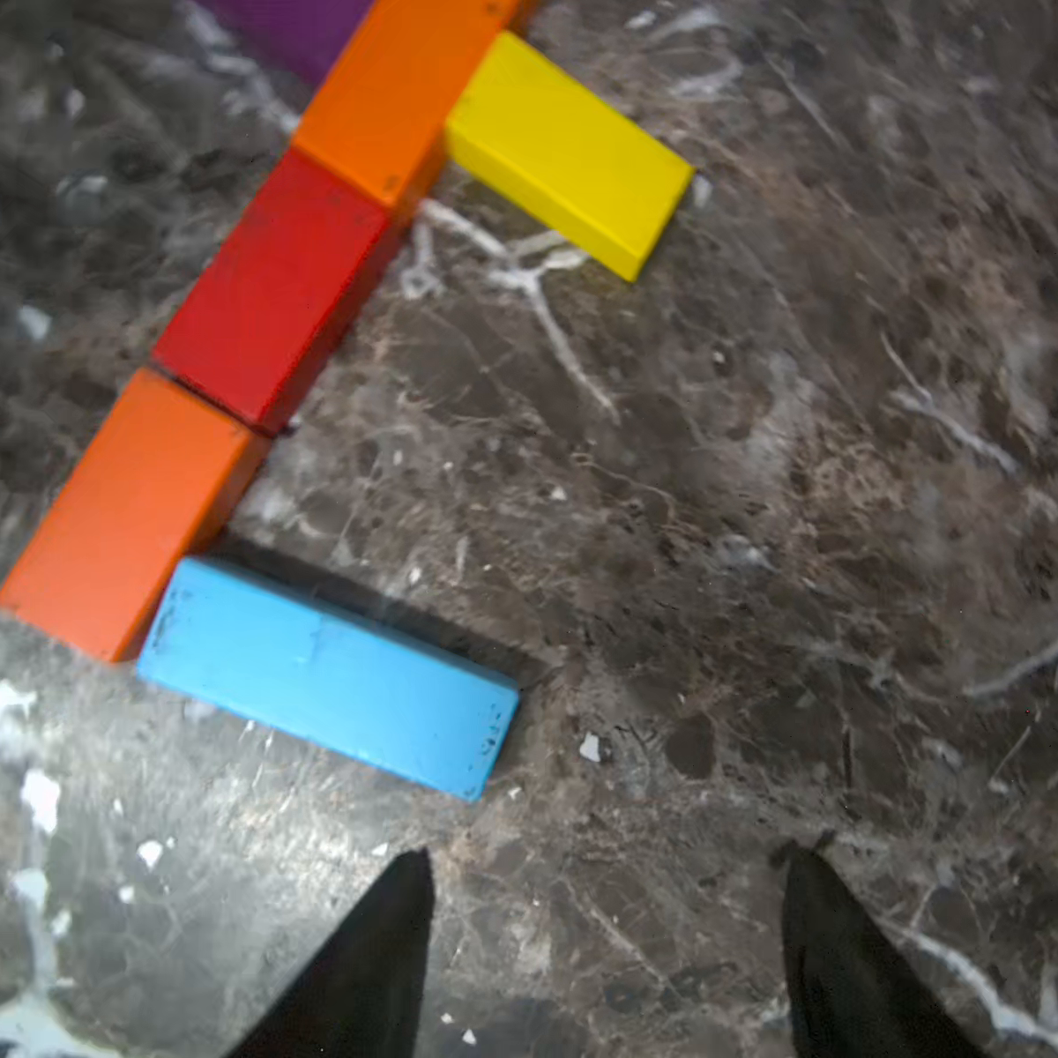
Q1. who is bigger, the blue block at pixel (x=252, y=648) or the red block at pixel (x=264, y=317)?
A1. The blue block.

